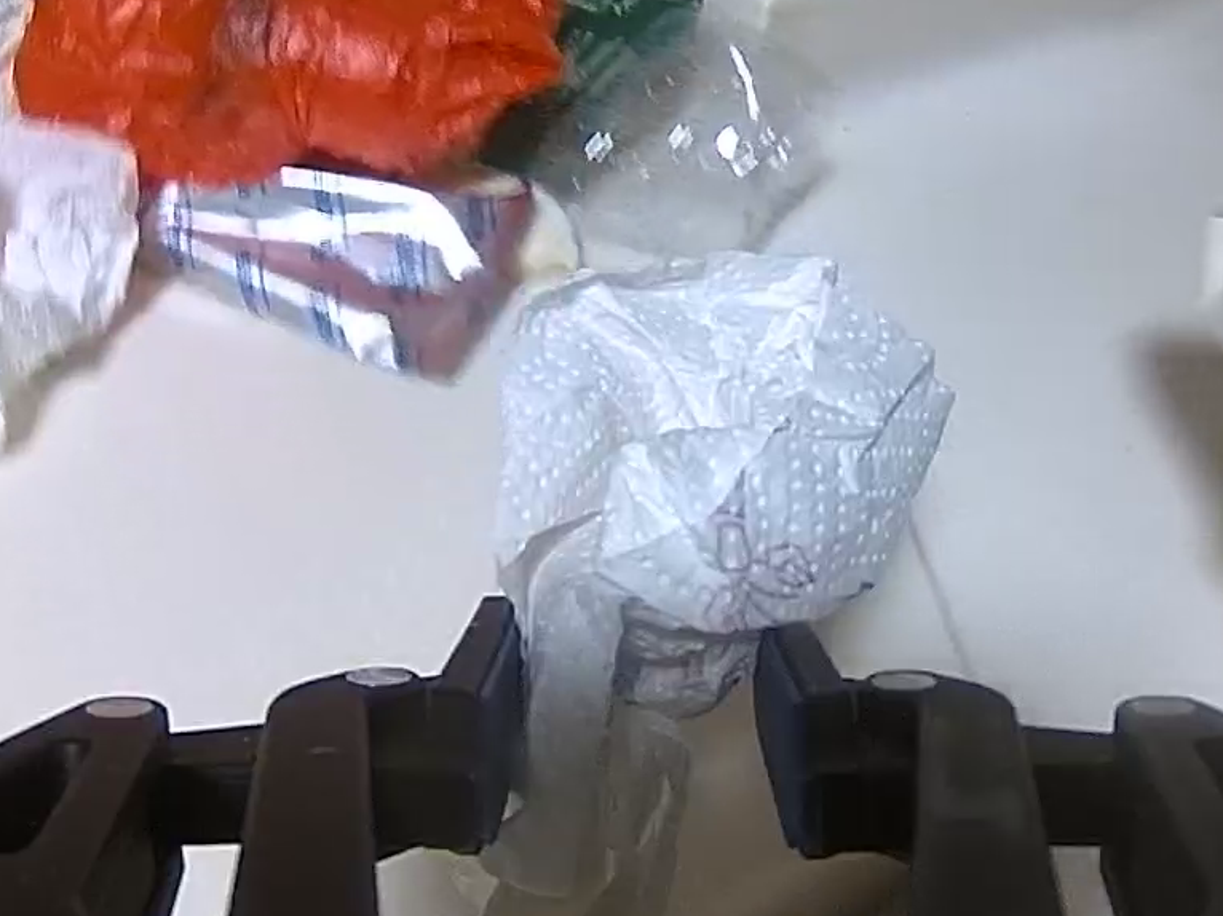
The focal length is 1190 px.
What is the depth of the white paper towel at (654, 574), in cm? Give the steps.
Real size ≈ 4.6 cm
Edges: (500, 569), (874, 582)
Size in pixels = √((874 − 500)² + (582 − 569)²) = 374 px
Distance from the camera = focal length × real size ÷ size in pixels = 1190 × 4.6 ÷ 374 = 14.6 cm
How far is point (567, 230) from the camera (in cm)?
33.4
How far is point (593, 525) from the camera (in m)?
0.138
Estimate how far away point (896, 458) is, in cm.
15.0
